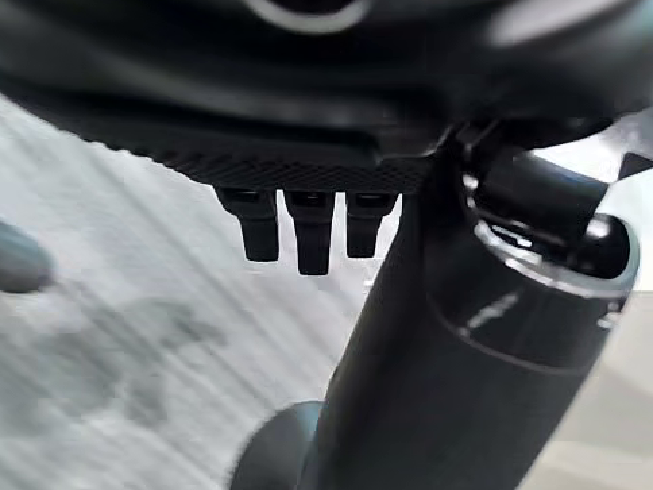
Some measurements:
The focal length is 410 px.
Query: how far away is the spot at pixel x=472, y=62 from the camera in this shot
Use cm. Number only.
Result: 4.9
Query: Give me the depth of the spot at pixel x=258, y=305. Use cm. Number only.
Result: 64.5
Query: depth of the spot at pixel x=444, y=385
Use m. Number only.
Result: 0.063
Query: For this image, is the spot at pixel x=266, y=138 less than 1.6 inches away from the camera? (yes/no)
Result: No
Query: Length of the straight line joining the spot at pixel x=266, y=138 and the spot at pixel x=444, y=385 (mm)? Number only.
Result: 47
